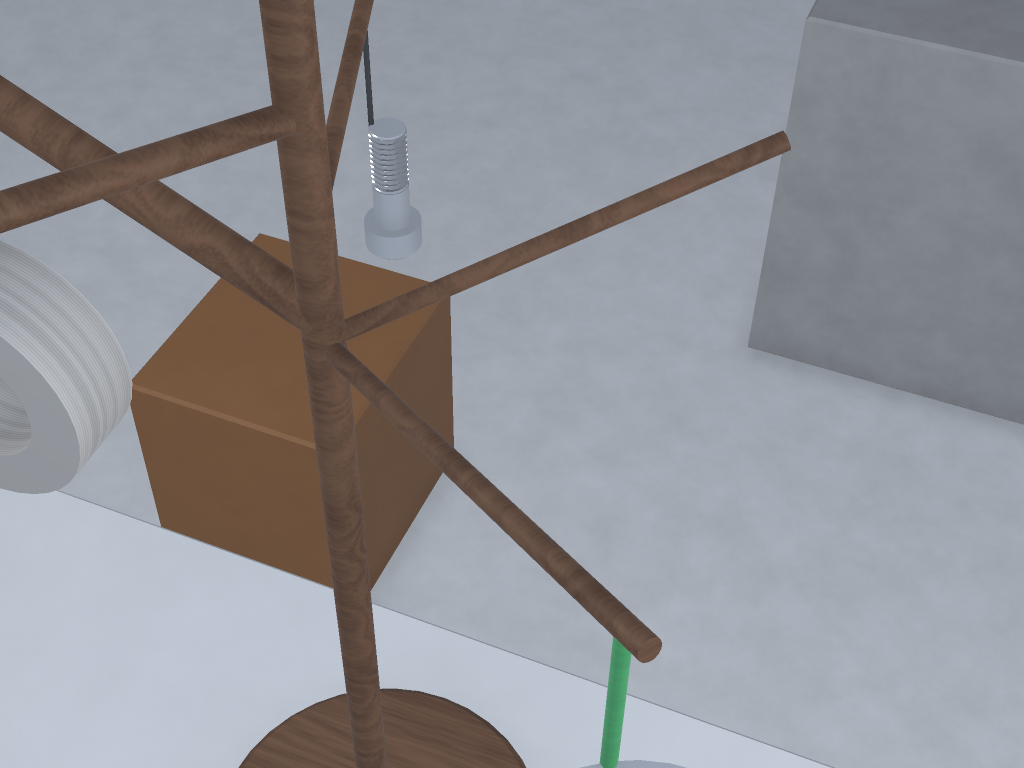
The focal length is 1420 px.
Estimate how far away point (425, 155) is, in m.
2.375
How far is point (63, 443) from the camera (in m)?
0.279
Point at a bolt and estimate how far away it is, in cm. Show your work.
Location: (391, 194)
Endpoints: (393, 118), (393, 259)
Size in the image = 259 - 118 = 141 px
Physical size ~ 4.7 cm
Distance = focal length * physical size / size in the image = 1420 * 4.7 / 141 = 47.3 cm
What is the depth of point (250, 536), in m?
1.664
